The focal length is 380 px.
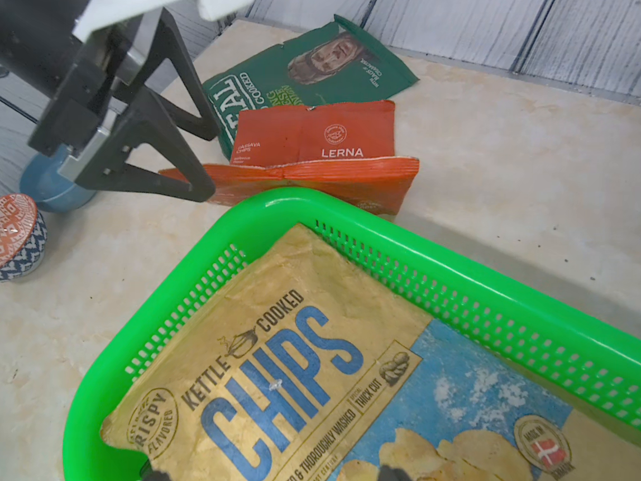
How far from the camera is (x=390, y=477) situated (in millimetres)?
87

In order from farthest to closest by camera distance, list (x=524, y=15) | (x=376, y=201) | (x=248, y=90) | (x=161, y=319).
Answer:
1. (x=248, y=90)
2. (x=524, y=15)
3. (x=376, y=201)
4. (x=161, y=319)

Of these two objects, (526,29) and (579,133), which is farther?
(526,29)

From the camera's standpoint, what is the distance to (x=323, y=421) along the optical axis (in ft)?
0.723

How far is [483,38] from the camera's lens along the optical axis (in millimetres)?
507

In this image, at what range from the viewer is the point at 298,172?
0.302 m

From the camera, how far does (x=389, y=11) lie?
1.794 ft

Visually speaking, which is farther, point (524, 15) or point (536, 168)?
point (524, 15)

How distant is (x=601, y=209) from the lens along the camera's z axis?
375 mm

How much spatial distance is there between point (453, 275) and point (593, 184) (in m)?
0.222

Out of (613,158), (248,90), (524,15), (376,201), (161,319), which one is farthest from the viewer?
(248,90)

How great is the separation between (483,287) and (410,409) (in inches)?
3.38

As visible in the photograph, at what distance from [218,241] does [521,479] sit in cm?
24.2

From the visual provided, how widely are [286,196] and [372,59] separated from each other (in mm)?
305

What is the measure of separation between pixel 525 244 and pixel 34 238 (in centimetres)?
51.7

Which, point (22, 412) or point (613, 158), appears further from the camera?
point (613, 158)

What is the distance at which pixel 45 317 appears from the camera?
0.394m

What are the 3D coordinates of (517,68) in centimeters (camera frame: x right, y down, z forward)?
(23.7, -19.5, 50.6)

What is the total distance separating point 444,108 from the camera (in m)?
0.473

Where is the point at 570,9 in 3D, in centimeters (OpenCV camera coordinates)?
(25.7, -22.4, 44.2)

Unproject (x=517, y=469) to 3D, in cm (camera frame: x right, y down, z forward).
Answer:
(10.2, 11.3, 20.6)

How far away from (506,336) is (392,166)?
0.131m

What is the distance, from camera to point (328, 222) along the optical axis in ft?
1.013
